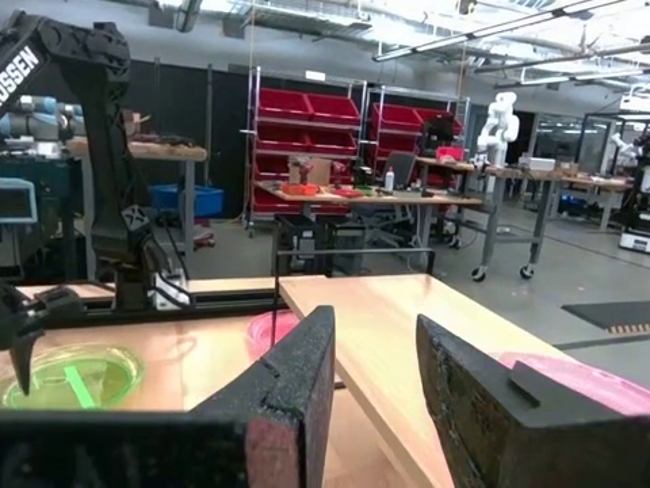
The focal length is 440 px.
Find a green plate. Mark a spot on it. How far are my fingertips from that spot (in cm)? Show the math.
Where the fingertips would meet: at (369, 321), depth ≈ 10.9 cm
Green plate: at (85, 374), depth ≈ 52.3 cm
Ahead = object depth - fingertip depth = 52.3 - 10.9 = 41.4 cm
Right of the fingertips ≈ -30.0 cm
Down from the fingertips ≈ 13.5 cm
Distance = √(ahead² + right² + down²) = √(41.4² + (-30.0)² + 13.5²) = 52.9 cm
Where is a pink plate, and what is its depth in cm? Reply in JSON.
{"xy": [615, 392], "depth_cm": 29.7}
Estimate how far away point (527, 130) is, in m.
5.430
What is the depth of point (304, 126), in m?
4.383
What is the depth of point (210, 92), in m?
4.420
